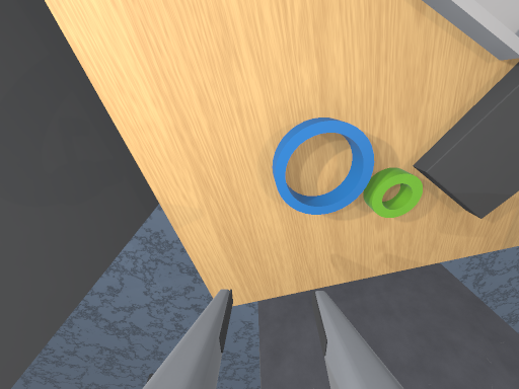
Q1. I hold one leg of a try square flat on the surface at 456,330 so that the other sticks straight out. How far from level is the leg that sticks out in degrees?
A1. 0

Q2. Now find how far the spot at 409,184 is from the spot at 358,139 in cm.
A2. 8.4

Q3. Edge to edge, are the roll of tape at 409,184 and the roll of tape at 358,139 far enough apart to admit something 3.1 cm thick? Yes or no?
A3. no

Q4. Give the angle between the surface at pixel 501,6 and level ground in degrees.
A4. 0

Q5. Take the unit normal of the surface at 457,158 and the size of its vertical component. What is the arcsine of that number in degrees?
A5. 90

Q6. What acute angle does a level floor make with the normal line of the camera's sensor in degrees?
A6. 63

